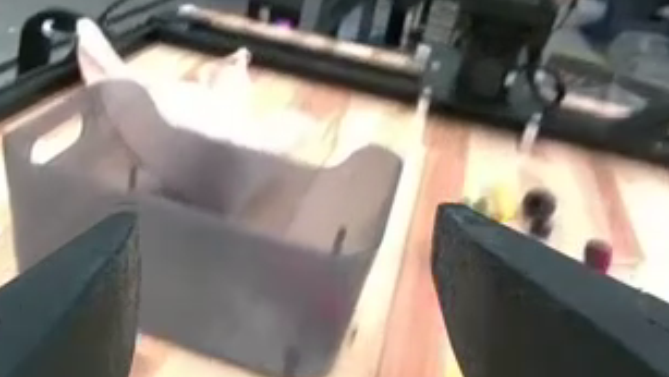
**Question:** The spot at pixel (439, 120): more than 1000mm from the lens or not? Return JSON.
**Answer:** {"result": false}

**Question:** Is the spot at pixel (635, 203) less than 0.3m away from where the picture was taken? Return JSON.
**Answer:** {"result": false}

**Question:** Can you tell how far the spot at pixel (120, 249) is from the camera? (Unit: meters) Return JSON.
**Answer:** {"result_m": 0.088}

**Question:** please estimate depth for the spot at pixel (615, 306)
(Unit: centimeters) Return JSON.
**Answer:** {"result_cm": 7.8}

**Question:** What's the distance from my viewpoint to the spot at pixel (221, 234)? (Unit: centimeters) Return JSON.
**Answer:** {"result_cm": 31.6}

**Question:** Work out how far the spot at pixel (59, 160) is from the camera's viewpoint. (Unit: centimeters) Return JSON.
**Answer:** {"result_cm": 40.1}

